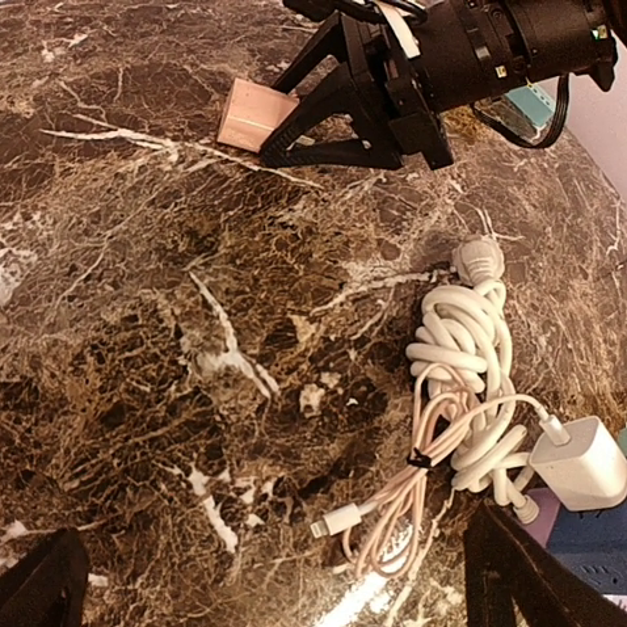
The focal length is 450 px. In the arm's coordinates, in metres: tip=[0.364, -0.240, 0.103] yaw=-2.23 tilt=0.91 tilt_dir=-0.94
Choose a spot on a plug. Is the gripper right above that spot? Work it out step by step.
Plug: pixel (579, 459)
Going straight down, the gripper lands at: (187, 537)
Error right in the image: about 0.162 m
Error up in the image: about 0.017 m
Image right, in the arm's axes = (cos(yaw), sin(yaw)) = (cos(-2.23), sin(-2.23)) = (-0.612, -0.790)
Image up, in the arm's axes = (-sin(yaw), cos(yaw)) = (0.790, -0.612)
Move = error right * image right + error up * image up = 0.162 * (-0.612, -0.790) + 0.017 * (0.790, -0.612) = (-0.086, -0.138) m
New position = tip + move = (0.364, -0.240) + (-0.086, -0.138) = (0.278, -0.378) m
Length of the move = sqrt((-0.086)^2 + (-0.138)^2) = 0.163 m
Lined up (within 0.02 m)? 0.163 >= 0.02, so no
